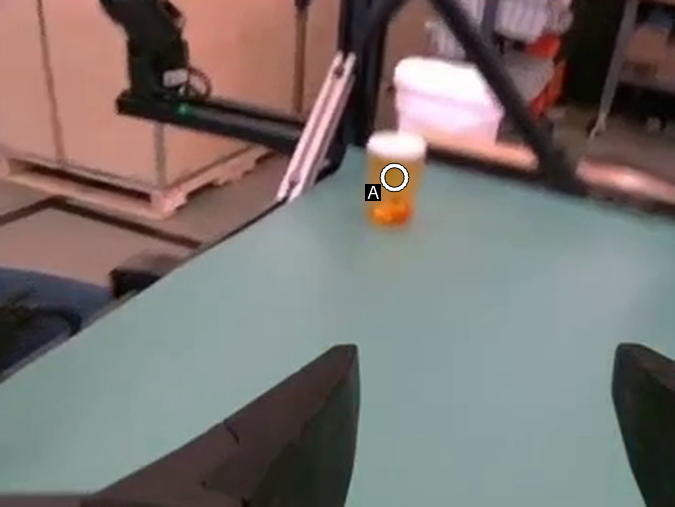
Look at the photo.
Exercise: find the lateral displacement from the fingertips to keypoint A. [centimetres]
Left by 3.5 cm
